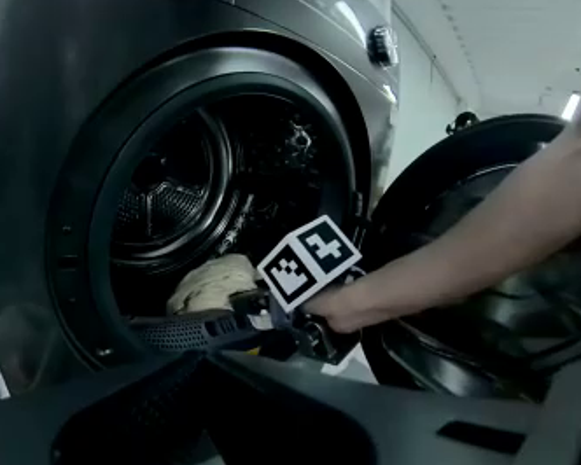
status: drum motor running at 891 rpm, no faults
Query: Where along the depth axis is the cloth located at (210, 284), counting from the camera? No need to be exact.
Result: Roughly 408 millimeters from the viewpoint.
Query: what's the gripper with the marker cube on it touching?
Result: It looks to be at the cream cloth in the drum opening, though the grip itself is hard to see.
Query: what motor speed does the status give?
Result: 891 rpm
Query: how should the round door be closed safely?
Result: Clear the arm first, then swing it gently
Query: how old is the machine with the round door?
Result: Can't tell its age from a photo.
